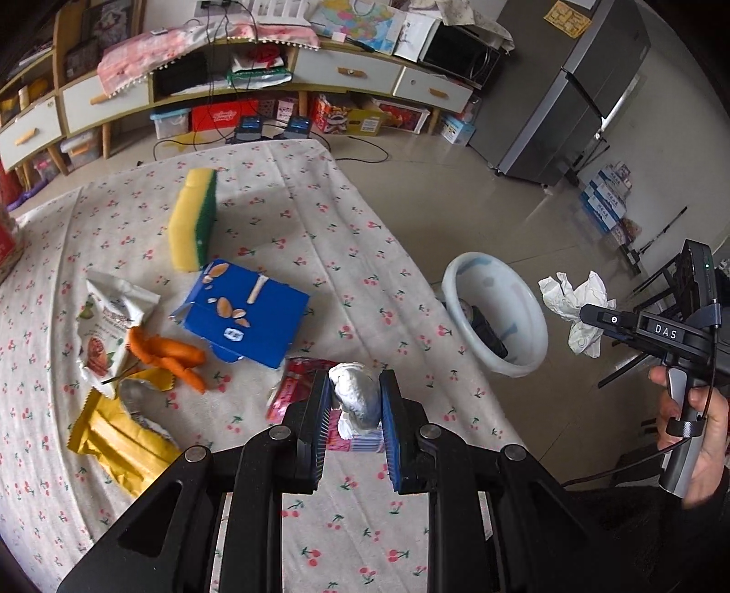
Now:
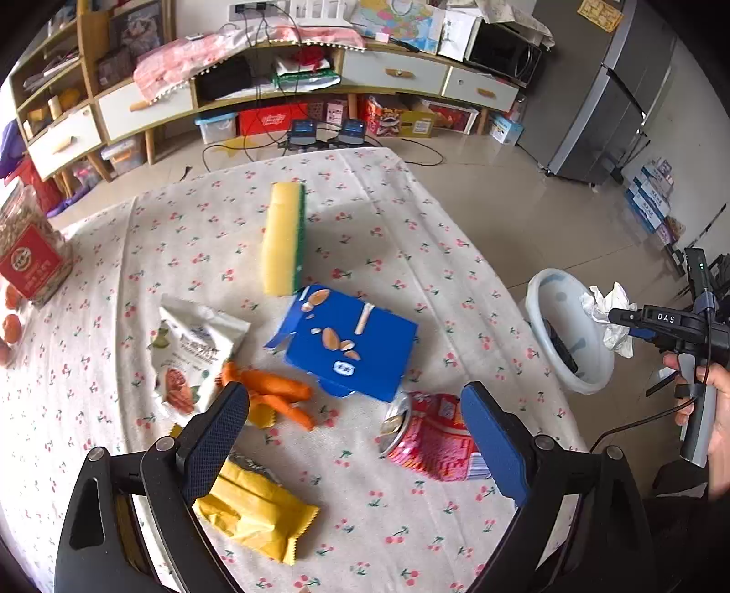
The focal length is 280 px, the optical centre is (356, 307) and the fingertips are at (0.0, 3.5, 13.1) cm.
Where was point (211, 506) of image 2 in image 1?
[118, 466]
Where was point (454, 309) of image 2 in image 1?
[355, 284]
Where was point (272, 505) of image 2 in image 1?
[165, 463]
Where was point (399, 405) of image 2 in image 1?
[283, 371]
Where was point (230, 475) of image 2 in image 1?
[131, 433]
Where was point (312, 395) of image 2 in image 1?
[206, 360]
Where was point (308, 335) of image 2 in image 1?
[205, 304]
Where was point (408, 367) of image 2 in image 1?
[299, 337]
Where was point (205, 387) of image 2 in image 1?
[118, 353]
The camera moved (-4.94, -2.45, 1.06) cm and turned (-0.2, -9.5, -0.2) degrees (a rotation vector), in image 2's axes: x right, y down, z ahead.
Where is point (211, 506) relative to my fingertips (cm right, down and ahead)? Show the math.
Same point in image 1: (118, 466)
Lens distortion: large, but it mostly cancels out here
Corrected for the turn = (118, 466) rotated by (0.2, 9.5, 0.2) degrees = (189, 446)
Shift in y = 446 - 506 = -60 px
Pixels from centre = 446 - 307 = 139 px
Depth = (focal length × move down - pixels from centre × move ahead) / shift = (280 × (-2.45) - 139 × 1.06) / (-60) = (-686 - 147.34) / (-60) = -833.34 / (-60) = 13.9 cm
Right of the camera ≈ -10.1 cm
Down from the camera ≈ 13.8 cm
Offset = (right, down, depth) - fingertips = (-10.1, 13.8, 13.9) - (0.0, 3.5, 13.1) = (-10.1, 10.3, 0.8) cm
Between the fingers? no
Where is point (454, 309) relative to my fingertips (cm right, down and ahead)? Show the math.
Same point in image 1: (355, 284)
Lens distortion: too large to triangulate
Depth ≈ 25.4 cm
Right of the camera ≈ 9.3 cm
Down from the camera ≈ 0.2 cm
Offset = (right, down, depth) - fingertips = (9.3, 0.2, 25.4) - (0.0, 3.5, 13.1) = (9.3, -3.3, 12.3) cm
Between the fingers? no
